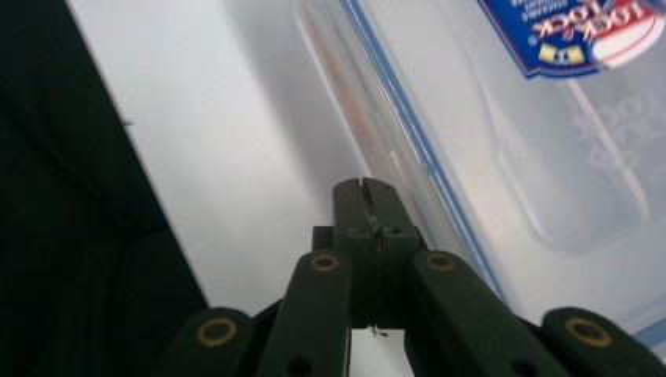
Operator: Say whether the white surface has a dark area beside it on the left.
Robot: Yes, it does.
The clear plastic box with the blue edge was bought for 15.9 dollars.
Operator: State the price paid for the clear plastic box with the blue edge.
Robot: The clear plastic box cost 15.9 dollars.
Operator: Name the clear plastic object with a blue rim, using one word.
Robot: Container
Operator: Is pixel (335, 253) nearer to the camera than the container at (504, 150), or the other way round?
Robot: pixel (335, 253)
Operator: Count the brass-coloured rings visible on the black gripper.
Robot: Four rings
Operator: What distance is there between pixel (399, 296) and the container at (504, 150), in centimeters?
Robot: 12.1 cm
